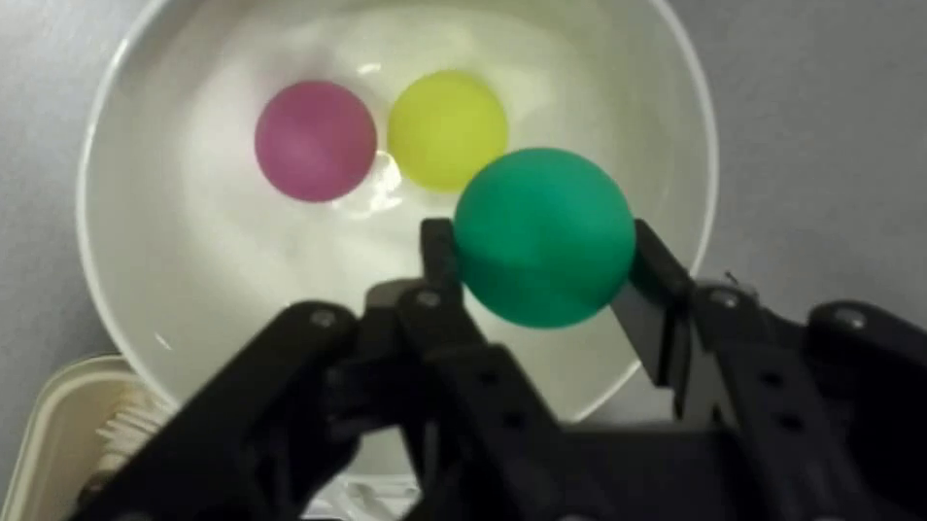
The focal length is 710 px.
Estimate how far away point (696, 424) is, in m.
0.100
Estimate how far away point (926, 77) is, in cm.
28.3
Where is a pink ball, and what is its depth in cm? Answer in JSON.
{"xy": [314, 125], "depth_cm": 21.7}
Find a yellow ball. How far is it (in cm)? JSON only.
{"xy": [448, 121], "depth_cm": 22.7}
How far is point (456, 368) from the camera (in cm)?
9.9
